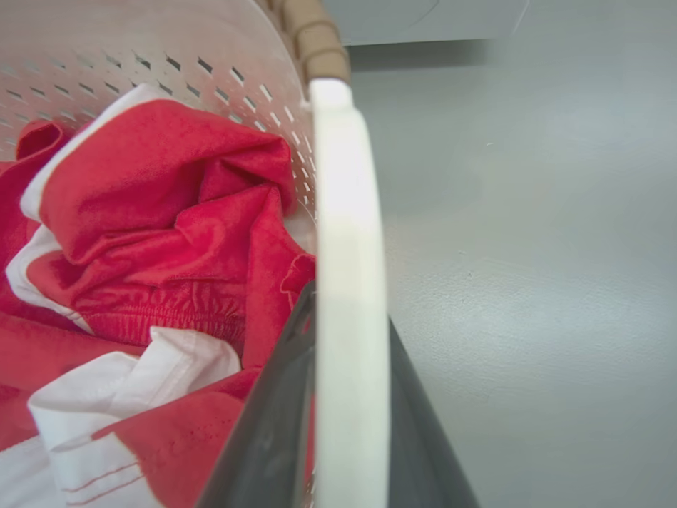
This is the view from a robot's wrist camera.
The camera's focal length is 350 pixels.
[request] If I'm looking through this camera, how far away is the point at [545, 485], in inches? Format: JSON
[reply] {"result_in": 6.8}
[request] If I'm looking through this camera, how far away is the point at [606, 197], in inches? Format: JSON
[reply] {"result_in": 7.7}
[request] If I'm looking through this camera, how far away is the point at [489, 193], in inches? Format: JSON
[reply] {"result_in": 8.1}
